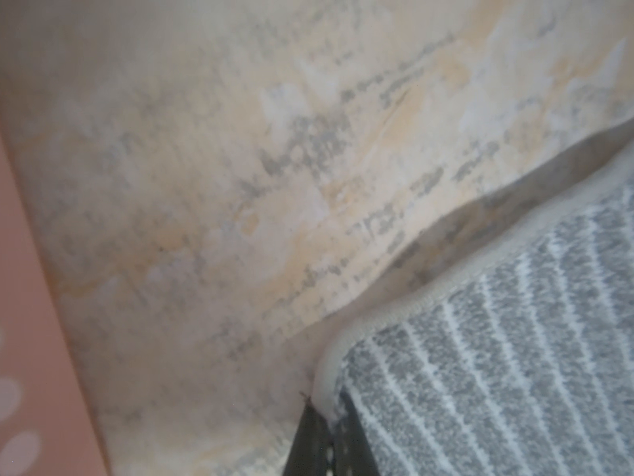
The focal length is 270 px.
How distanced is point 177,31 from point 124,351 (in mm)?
85

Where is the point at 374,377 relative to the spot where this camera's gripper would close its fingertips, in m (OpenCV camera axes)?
(0.019, -0.010, -0.009)

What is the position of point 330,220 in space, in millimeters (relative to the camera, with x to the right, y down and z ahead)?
(4, -5, 79)

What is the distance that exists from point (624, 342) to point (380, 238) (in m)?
0.093

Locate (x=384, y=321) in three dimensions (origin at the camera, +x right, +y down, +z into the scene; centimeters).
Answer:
(2.1, 2.4, 8.2)

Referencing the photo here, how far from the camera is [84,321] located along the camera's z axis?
0.255 feet

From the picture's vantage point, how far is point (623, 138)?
3.14 inches

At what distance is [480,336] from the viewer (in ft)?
0.282

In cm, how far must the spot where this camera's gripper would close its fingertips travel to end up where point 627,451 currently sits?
12.0

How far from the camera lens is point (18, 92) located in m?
0.067

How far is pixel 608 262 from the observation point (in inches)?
3.31

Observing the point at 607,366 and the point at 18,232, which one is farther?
the point at 607,366

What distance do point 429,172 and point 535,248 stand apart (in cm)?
4.1

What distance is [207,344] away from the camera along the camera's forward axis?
8.1 centimetres

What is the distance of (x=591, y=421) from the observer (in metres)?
0.094

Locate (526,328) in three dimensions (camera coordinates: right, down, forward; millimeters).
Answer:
(69, 28, 87)

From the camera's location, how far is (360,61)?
0.072 meters

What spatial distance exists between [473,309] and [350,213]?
0.160 ft

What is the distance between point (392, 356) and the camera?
3.36 inches

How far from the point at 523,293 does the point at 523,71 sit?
0.201 feet

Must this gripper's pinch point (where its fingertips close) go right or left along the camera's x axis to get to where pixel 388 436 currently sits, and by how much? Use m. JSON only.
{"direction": "right", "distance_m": 0.024}

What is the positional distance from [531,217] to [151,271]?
113mm

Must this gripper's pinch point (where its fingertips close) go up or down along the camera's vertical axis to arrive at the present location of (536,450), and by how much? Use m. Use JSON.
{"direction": "down", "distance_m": 0.020}
